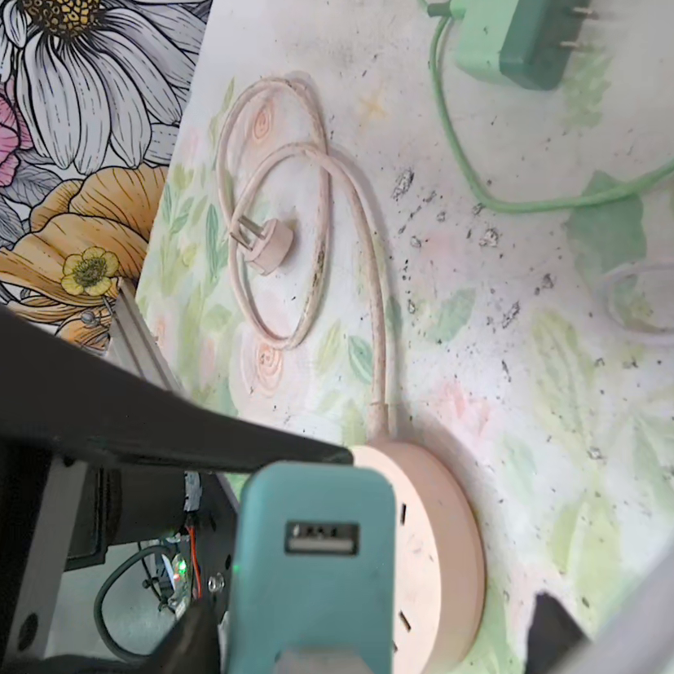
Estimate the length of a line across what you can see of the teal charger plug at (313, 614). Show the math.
Real span ≈ 2.6 cm
Edges: (229, 609), (392, 619)
Apparent span = √((392 - 229)² + (619 - 609)²) = 163 px
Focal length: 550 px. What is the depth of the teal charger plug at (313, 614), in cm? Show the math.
Distance from the camera = focal length × real span / apparent span = 550 × 2.6 / 163 = 8.8 cm
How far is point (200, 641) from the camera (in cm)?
8.2
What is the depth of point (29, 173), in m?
0.57
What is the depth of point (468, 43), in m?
0.24
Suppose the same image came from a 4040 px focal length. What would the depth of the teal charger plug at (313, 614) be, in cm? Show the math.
Distance from the camera = focal length × real span / apparent span = 4040 × 2.6 / 163 = 64.4 cm
